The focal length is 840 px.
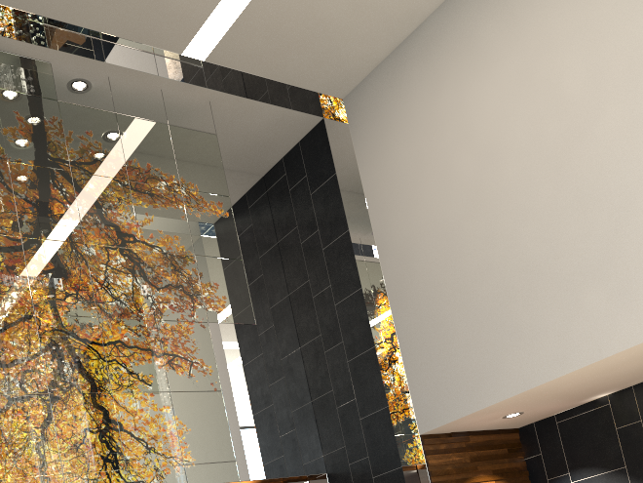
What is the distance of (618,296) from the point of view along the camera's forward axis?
5.70m

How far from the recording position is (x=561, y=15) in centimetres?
641

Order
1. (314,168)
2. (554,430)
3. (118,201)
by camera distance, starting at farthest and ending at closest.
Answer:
1. (314,168)
2. (554,430)
3. (118,201)

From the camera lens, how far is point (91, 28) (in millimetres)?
6839

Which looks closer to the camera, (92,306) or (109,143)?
(92,306)

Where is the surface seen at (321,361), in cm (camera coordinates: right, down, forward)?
(0, 112, 817)

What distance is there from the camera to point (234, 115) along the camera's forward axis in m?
8.15

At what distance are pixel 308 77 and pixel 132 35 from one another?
157 centimetres

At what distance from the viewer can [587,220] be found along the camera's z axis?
5.98 meters

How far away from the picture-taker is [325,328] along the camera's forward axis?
8171 mm

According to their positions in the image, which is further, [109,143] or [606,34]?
[109,143]

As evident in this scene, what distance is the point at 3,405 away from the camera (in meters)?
5.54

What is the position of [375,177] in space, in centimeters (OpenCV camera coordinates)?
(48, -53, 780)

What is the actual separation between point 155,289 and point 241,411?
1639 millimetres

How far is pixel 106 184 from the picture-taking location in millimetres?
6840

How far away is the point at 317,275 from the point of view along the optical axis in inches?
329

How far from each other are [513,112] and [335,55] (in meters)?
1.75

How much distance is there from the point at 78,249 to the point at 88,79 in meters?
1.55

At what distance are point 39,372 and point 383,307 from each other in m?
3.03

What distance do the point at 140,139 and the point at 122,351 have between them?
6.03ft

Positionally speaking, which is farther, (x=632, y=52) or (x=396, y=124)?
(x=396, y=124)

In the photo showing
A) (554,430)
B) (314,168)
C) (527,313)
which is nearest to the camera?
(527,313)

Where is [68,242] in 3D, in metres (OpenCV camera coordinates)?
(-1.81, 0.03, 6.41)
